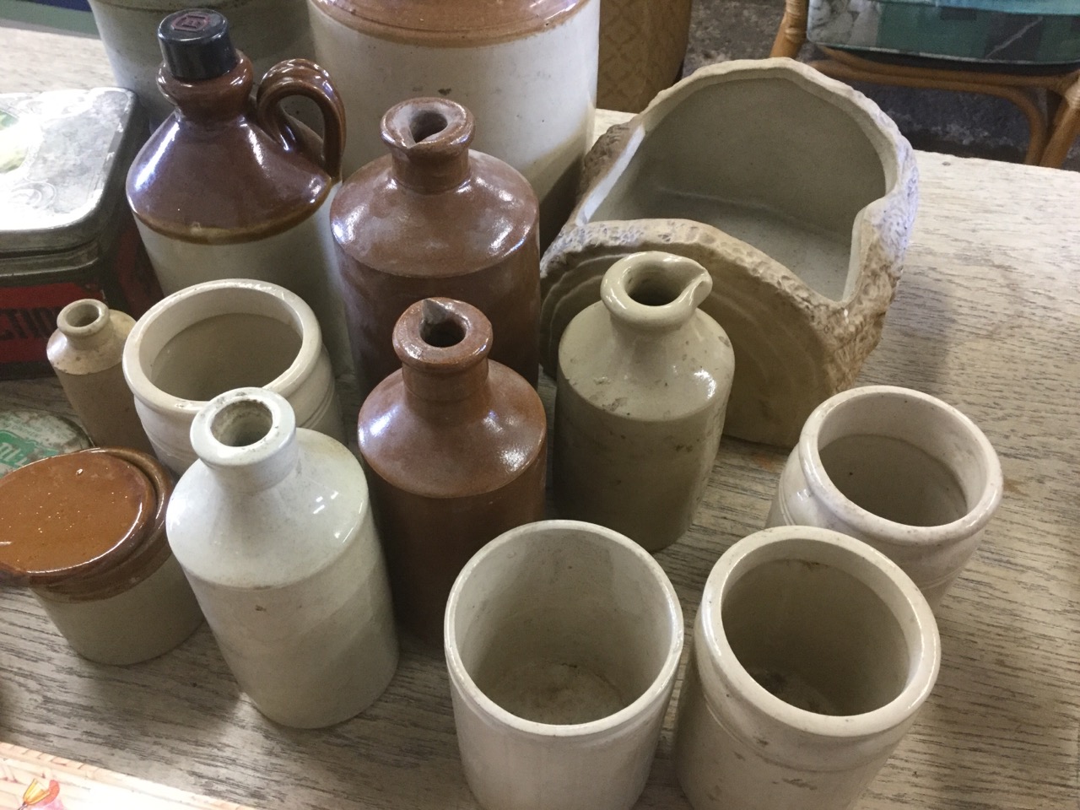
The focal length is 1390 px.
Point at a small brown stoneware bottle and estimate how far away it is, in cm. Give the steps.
Location: (446, 454)
Opposite edges: (433, 639), (459, 301)
Span in pixels = √((459 - 433)² + (639 - 301)²) = 339 px
True span ≈ 14.1 cm
Depth = focal length · true span / span in pixels = 1390 · 14.1 / 339 = 57.8 cm
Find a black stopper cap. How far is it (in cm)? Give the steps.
Location: (197, 45)
Opposite edges: (161, 20), (231, 68)
Span in pixels = √((231 - 161)² + (68 - 20)²) = 85 px
True span ≈ 3.8 cm
Depth = focal length · true span / span in pixels = 1390 · 3.8 / 85 = 62.1 cm
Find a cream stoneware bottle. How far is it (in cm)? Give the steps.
Location: (283, 559)
Opposite edges: (231, 391), (338, 721)
Span in pixels = √((338 - 231)² + (721 - 391)²) = 347 px
True span ≈ 13.8 cm
Depth = focal length · true span / span in pixels = 1390 · 13.8 / 347 = 55.3 cm
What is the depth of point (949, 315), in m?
0.797
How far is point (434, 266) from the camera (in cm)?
60.0
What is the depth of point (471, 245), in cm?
60.5
